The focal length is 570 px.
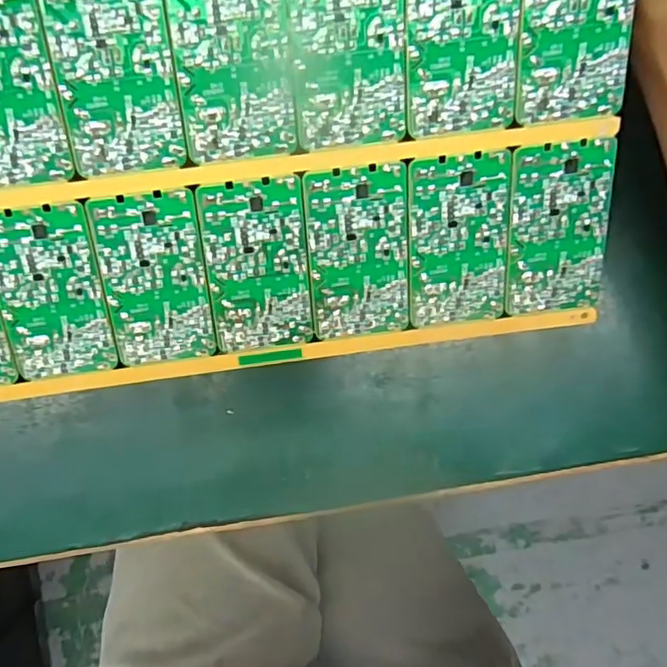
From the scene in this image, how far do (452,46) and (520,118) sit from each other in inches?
1.35

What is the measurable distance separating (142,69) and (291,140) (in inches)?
2.06

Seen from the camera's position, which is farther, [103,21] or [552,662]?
[552,662]

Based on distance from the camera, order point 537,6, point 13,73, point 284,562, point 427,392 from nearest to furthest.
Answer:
point 13,73
point 537,6
point 427,392
point 284,562

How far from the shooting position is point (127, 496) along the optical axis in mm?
224

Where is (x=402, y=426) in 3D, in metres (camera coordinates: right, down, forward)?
(0.027, 0.039, 0.242)

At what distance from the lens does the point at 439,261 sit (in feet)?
0.729

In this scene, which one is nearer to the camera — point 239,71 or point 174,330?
point 239,71

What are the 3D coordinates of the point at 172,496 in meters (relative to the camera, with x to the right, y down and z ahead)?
(-0.067, 0.067, 0.227)

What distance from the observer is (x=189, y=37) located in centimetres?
17.9

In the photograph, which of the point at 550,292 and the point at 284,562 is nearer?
the point at 550,292

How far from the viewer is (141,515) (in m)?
0.225

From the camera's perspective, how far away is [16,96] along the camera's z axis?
6.82 inches

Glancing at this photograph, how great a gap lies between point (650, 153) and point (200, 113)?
0.175 meters

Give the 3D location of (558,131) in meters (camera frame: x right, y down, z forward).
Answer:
(0.076, -0.070, 0.212)

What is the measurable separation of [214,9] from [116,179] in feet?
0.201

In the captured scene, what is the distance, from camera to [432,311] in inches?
8.99

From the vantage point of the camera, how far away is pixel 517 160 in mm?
214

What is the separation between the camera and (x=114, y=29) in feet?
0.570

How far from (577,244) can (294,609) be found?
11.55 inches

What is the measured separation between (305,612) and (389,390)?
0.228m

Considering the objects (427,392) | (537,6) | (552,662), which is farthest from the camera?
(552,662)

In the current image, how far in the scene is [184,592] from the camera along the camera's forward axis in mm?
350
